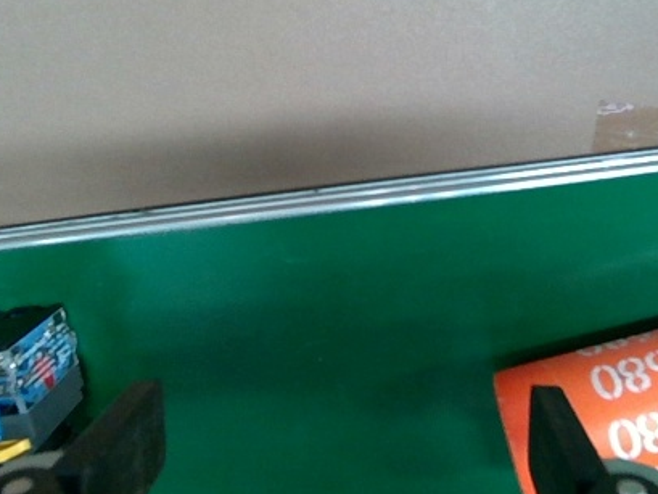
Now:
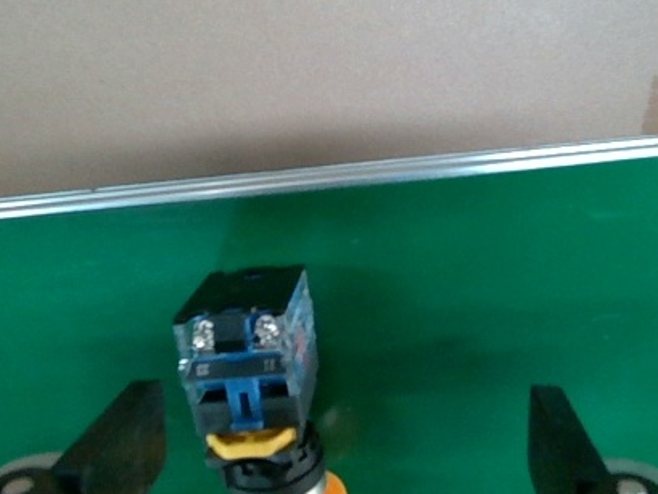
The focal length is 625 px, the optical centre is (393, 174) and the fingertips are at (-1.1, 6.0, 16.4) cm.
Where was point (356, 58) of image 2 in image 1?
[335, 92]
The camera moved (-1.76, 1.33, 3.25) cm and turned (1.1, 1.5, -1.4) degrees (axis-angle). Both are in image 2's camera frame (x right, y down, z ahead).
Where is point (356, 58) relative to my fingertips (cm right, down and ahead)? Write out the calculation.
Same point in image 1: (335, 92)
Lens distortion: small
Without the rotation = (335, 92) rotated by (-1.1, -1.5, 1.4) degrees = (320, 102)
Shift in y = 102 - 58 = 44 px
Pixels from centre = 102 - 174 = -72 px
Depth = (focal length * move down - pixels from centre * move ahead) / shift = (625 * 1.33 - (-72) * 3.25) / 44 = (831.25 - (-234)) / 44 = 1065.25 / 44 = 24.2 cm
Right of the camera = (x - centre x) * depth / focal length = (356 - 393) * 24.2 / 625 = -1.4 cm
Down from the camera = (y - centre y) * depth / focal length = (58 - 174) * 24.2 / 625 = -4.5 cm
From the fingertips = (right, down, depth) - fingertips = (-1.4, -4.5, 24.2) - (-1.1, 6.0, 16.4) = (-0.3, -10.5, 7.8) cm
Between the fingers? no
